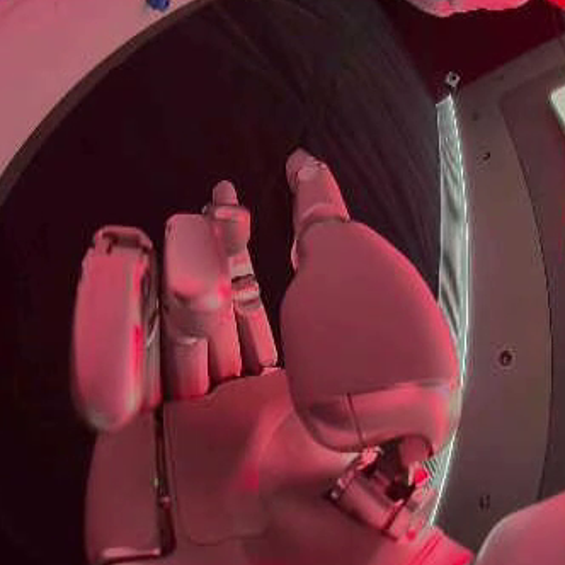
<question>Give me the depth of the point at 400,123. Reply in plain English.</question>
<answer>The z-distance from the camera to the point at 400,123 is 124.5 centimetres.</answer>
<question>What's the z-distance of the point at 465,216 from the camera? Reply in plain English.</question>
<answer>In camera coordinates, the point at 465,216 has a depth of 149.8 centimetres.</answer>
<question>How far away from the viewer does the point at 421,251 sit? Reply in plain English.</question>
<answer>In camera coordinates, the point at 421,251 has a depth of 125.0 centimetres.</answer>
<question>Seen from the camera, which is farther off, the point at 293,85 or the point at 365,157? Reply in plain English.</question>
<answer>Of the point at 293,85 and the point at 365,157, the more remote from the camera is the point at 365,157.</answer>
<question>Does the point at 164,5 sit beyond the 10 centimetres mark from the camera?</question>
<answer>yes</answer>
